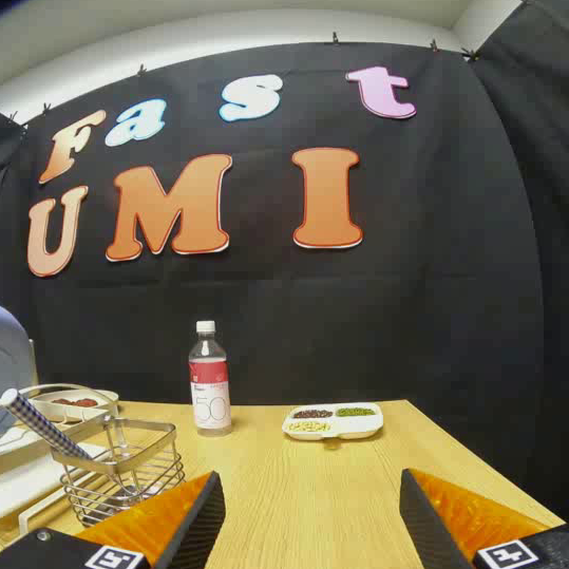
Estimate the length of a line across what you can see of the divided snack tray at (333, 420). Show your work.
True size: about 14.9 cm
Edges: (282, 425), (383, 420)
Size in pixels = sqrt((383 - 282)^2 + (425 - 420)^2) = 101 px
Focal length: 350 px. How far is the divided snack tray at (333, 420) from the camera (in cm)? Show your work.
Distance from the camera = focal length * true size / size in pixels = 350 * 14.9 / 101 = 51.6 cm
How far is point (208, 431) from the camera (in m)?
0.484
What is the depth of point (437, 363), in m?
0.731
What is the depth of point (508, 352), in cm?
67.8
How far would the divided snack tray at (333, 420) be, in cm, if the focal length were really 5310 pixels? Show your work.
Distance from the camera = focal length * true size / size in pixels = 5310 * 14.9 / 101 = 783.4 cm
